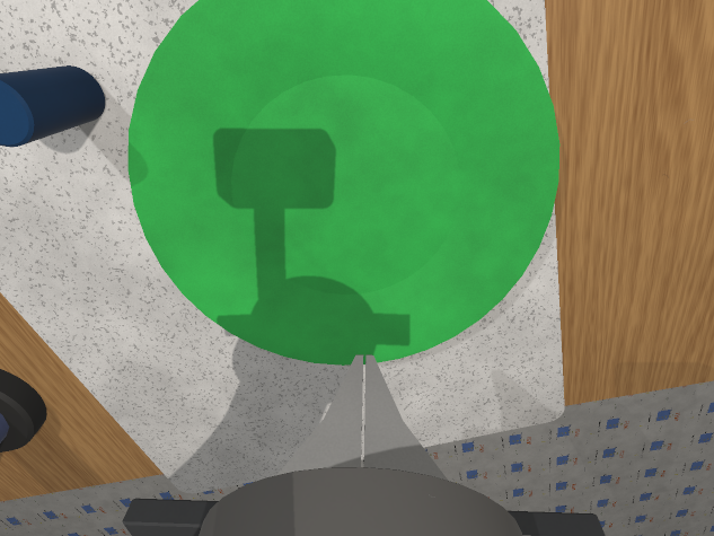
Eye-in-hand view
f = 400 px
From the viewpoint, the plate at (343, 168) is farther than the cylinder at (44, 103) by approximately 7 cm.
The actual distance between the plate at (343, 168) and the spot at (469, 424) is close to 27 cm.
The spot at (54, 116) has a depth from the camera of 19 cm.
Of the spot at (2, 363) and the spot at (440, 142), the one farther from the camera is the spot at (2, 363).
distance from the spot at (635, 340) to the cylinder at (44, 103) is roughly 42 cm
